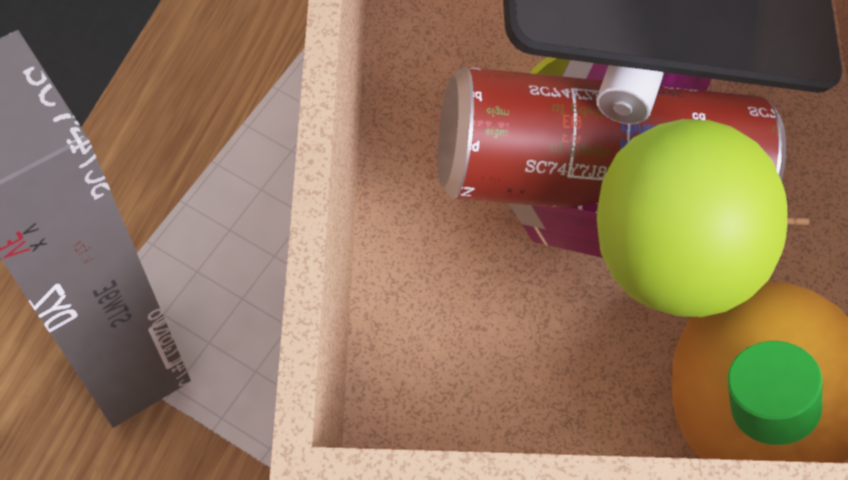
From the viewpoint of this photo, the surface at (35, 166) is 34.0 cm away.
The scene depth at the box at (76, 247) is 38.6 cm.
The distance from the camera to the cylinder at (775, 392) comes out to 42.0 cm.
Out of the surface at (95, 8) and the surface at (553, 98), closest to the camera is the surface at (553, 98).
